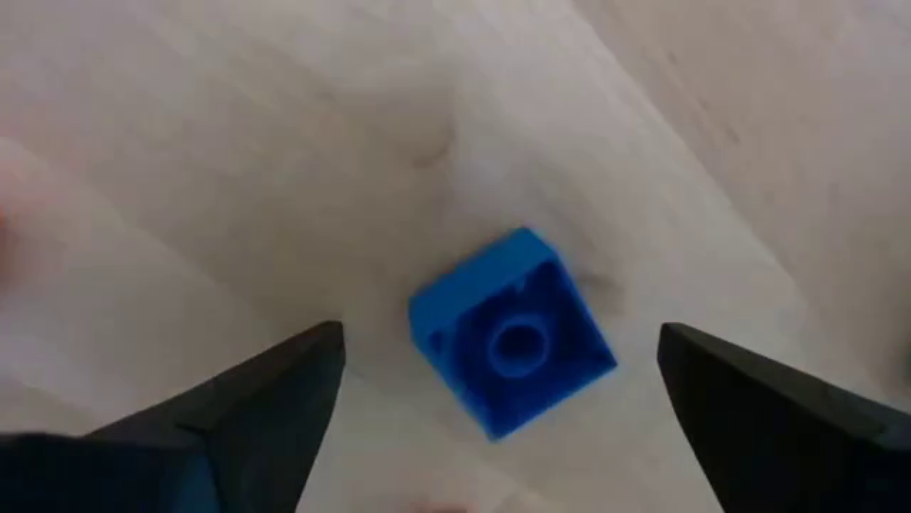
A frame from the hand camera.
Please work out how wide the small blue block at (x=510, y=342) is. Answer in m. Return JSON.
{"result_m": 0.031}

